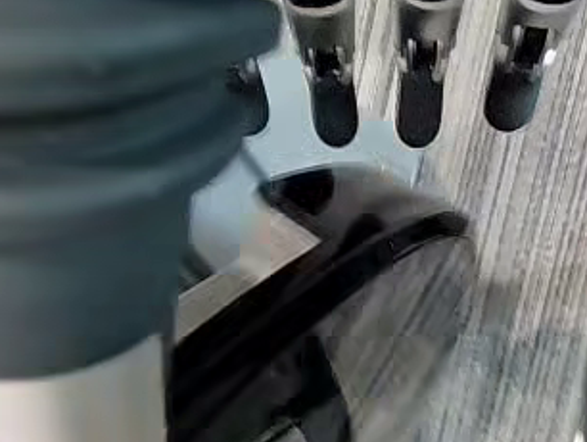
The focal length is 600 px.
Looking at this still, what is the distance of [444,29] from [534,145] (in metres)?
0.477

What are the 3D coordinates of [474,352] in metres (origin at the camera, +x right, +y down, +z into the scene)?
(0.182, 0.132, 0.583)

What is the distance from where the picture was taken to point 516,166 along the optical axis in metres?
0.577

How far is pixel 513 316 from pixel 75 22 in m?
0.580

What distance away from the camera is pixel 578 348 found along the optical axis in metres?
0.536

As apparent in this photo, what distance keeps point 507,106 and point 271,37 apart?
11.5 centimetres

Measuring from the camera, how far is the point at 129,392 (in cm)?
6.7

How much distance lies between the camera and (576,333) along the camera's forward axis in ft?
1.766

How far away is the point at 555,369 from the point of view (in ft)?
1.789

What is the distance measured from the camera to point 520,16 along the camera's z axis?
12.1 centimetres

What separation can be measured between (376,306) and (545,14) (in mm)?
146

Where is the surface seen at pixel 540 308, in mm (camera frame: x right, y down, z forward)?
(237, 84, 556)

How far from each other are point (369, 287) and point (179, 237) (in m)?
0.161

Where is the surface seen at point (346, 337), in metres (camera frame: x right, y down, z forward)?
(0.020, 0.044, 0.225)

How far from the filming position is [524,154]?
22.57 inches

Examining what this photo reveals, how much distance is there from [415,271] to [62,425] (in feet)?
0.722

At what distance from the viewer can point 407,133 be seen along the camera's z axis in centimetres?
17.2

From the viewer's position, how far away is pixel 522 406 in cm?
55.8
